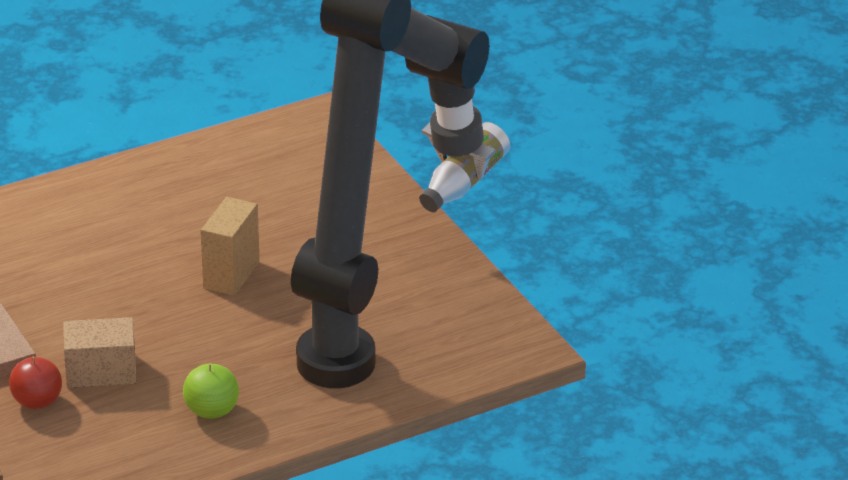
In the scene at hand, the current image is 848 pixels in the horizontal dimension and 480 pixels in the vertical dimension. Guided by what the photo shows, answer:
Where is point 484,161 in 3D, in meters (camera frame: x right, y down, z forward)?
(0.078, -0.102, 3.862)

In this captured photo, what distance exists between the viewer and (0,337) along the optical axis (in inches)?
147.59

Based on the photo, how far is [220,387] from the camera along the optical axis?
3618 mm

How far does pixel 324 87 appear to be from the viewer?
546.3 cm

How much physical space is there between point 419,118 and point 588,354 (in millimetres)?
743

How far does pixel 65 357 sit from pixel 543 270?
148.4 centimetres

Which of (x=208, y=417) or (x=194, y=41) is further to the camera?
(x=194, y=41)

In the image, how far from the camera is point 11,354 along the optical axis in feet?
12.207

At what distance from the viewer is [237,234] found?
381.8 cm

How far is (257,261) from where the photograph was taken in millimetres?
3910

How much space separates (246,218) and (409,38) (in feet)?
1.282

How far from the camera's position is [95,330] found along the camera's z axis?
12.131ft

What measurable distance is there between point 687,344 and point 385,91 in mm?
902

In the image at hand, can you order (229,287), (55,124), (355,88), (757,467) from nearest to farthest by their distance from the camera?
(355,88), (229,287), (757,467), (55,124)

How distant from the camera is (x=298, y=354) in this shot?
3.708 metres

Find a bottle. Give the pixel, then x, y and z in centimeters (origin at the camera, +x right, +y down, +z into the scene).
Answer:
(462, 171), at (5.0, -8.9, 388.7)

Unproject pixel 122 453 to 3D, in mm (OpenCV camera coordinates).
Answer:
(-364, 258, 3600)

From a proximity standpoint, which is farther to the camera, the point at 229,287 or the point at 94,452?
the point at 229,287
